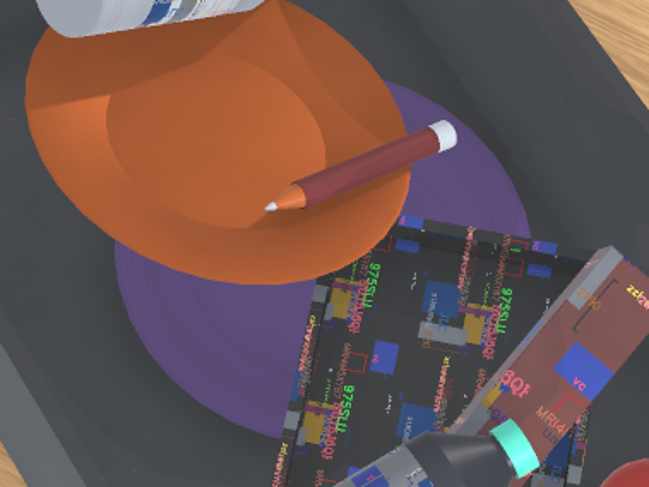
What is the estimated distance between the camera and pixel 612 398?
1335 millimetres

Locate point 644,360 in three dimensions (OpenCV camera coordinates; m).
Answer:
(0.207, 0.076, 1.350)

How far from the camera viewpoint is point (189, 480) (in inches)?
50.45

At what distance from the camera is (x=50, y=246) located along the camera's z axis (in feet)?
4.410

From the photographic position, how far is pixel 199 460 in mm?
1288

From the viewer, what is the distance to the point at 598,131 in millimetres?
1285

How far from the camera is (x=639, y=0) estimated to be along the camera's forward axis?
148.2 cm

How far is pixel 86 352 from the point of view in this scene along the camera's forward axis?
1.313 m

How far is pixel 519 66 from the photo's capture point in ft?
4.401
